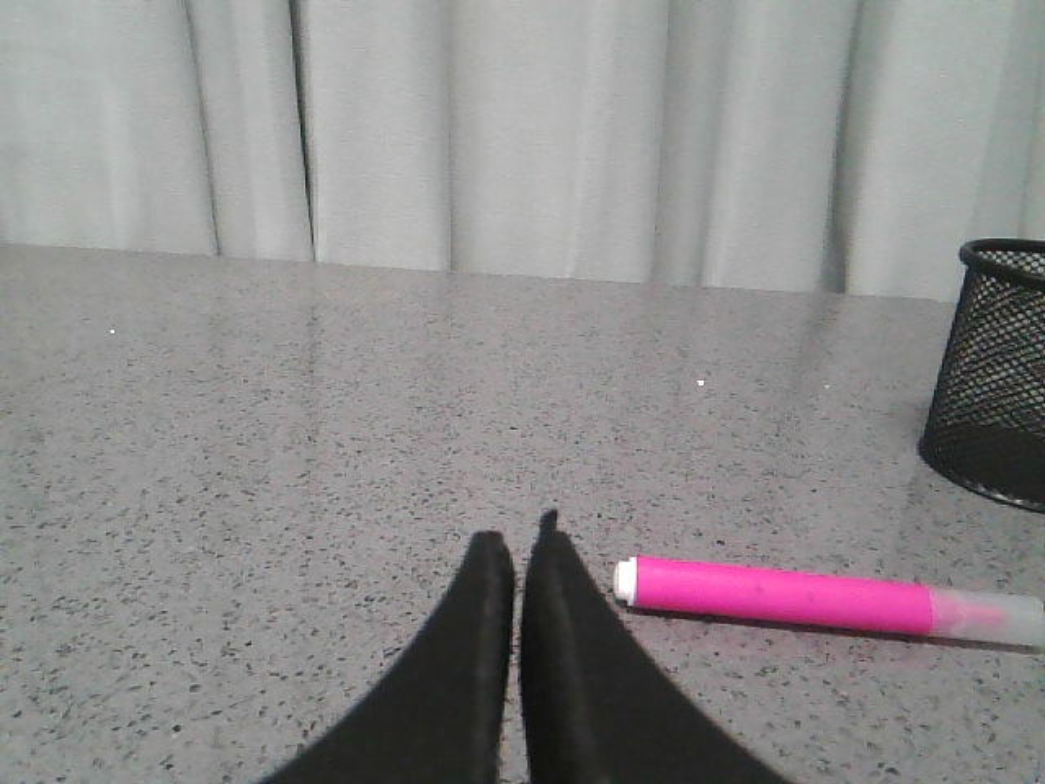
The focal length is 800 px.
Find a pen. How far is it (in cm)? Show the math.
Location: (650, 583)
Opposite edges: (827, 627), (832, 576)
Apparent size = sqrt((832 - 827)**2 + (627 - 576)**2) = 51 px
True size ~ 1.5 cm
Depth = focal length * true size / apparent size = 800 * 1.5 / 51 = 23.5 cm
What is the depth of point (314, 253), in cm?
63.0
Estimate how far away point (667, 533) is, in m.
0.30
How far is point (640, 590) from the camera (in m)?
0.25
